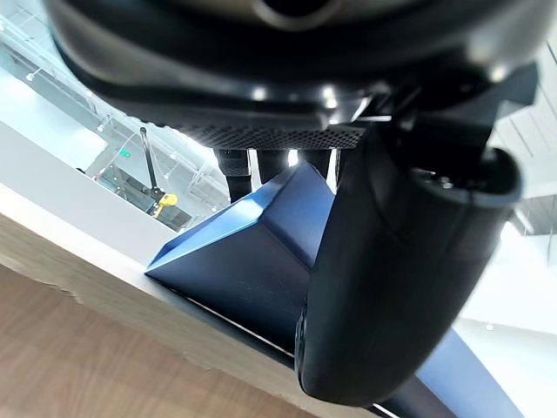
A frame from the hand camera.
**Question:** If you stretched a string from point (x=276, y=280) straight to point (x=440, y=371), how long would it be (millimeters)?
**Answer:** 105 millimetres.

**Question:** If you stretched a string from point (x=338, y=322) straight to point (x=227, y=144), how long would it be (millimeters)?
**Answer:** 61 millimetres.

**Question:** If you stretched a string from point (x=120, y=296) straight to point (x=347, y=139), how long would it be (millimeters)?
**Answer:** 116 millimetres.

**Question:** From where this photo was taken, how far away is point (x=440, y=371) (millimeters)?
**Answer:** 132 millimetres.

**Question:** Which one is deeper in the image, point (x=227, y=144) or point (x=518, y=41)?
**Answer:** Point (x=227, y=144).

